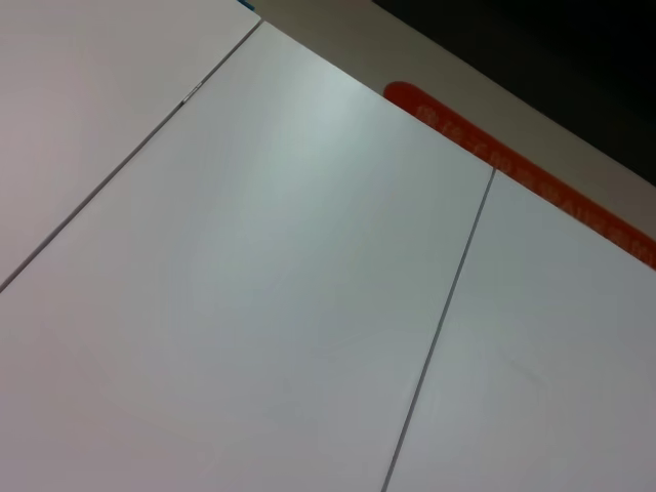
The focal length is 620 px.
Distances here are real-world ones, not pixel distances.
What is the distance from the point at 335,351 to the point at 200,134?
0.29 metres

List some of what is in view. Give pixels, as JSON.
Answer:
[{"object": "red strip", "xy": [514, 169]}]

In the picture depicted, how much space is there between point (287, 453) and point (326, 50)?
5.650 ft

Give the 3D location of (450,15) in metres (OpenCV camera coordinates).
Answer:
(0.459, -0.827, 2.234)

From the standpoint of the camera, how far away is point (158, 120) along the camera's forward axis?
70.7 centimetres

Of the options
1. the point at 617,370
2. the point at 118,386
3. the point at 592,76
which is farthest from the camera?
the point at 592,76

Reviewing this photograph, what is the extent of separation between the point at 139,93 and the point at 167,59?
0.07 meters

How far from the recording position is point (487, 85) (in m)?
2.31

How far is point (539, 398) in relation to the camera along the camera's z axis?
703mm

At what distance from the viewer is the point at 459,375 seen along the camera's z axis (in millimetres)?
678

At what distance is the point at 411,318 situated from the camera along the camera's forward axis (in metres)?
0.70

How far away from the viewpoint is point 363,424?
608mm

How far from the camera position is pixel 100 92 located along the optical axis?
697 mm

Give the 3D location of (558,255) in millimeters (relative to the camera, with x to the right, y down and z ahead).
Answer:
(316, 9, 838)

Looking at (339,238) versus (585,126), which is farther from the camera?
(585,126)

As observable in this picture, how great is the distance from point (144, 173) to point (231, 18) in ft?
0.98

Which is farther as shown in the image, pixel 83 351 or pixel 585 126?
pixel 585 126

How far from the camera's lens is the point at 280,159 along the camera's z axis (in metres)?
0.75
